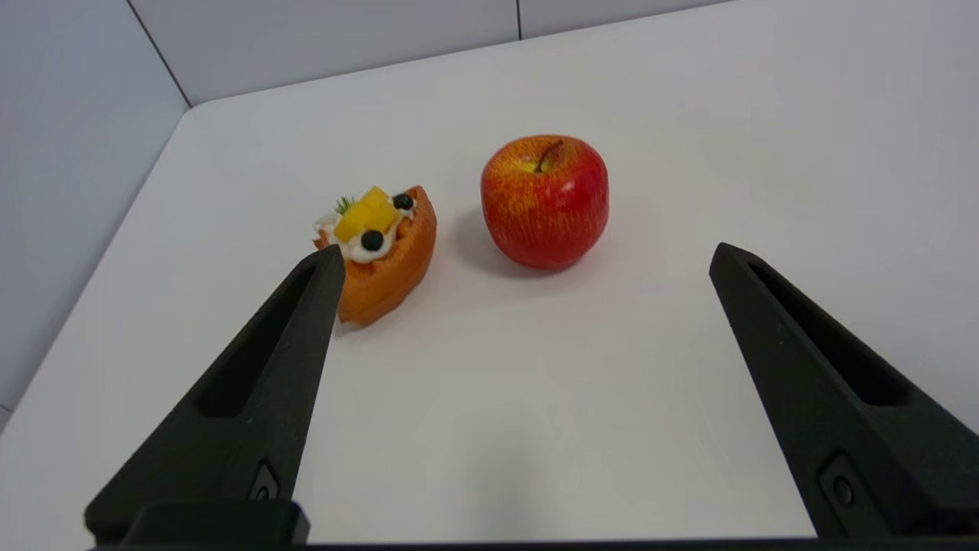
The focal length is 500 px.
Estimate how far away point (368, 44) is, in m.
0.569
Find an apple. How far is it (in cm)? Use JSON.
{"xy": [544, 200], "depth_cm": 27.2}
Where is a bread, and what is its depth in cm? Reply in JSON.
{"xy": [380, 251], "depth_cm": 29.0}
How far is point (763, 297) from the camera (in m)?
0.099
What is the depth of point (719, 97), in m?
0.447
